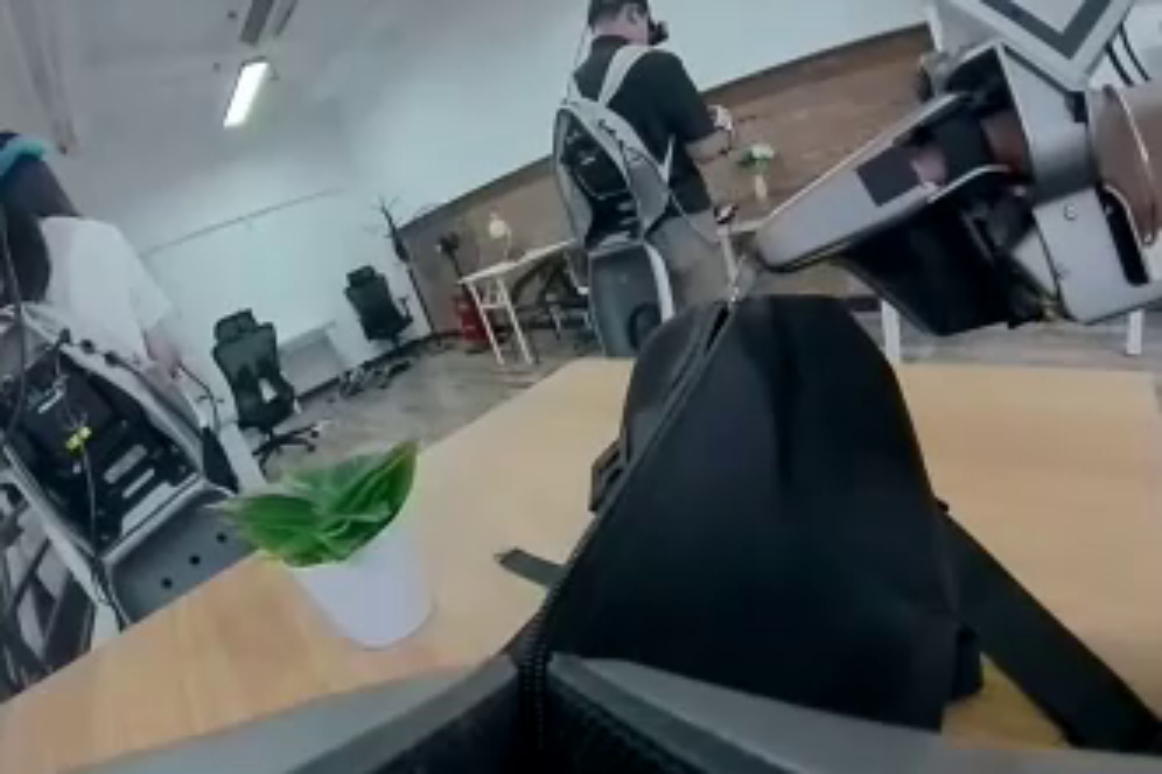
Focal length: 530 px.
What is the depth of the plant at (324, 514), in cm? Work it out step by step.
Real span: about 12.1 cm
Endpoints: (246, 535), (408, 492)
Apparent span = sqrt((408 - 246)^2 + (535 - 492)^2) = 168 px
Depth = focal length * real span / apparent span = 530 * 12.1 / 168 = 38.2 cm
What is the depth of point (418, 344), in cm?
575.4
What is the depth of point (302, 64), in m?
4.316
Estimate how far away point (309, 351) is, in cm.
558.9
